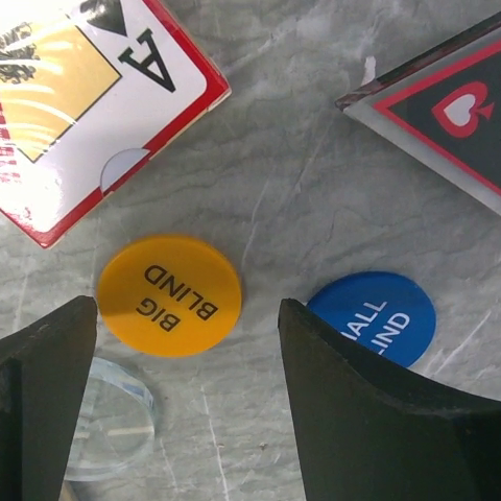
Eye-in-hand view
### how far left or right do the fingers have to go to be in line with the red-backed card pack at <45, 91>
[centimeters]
3.0 cm left to line up with the red-backed card pack at <45, 91>.

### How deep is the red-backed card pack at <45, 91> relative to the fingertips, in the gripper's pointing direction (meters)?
Still 0.011 m.

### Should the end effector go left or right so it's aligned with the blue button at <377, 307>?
Right, no doubt.

